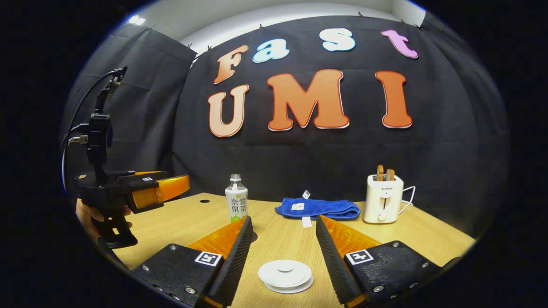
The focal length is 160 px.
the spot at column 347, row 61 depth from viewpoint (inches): 21.0
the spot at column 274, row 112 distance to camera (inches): 27.8
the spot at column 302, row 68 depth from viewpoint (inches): 25.2
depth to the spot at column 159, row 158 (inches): 34.5
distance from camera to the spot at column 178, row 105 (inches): 40.8
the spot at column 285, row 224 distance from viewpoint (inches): 19.0
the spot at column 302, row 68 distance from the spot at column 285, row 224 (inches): 31.0
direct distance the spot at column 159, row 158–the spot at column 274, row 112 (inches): 35.5
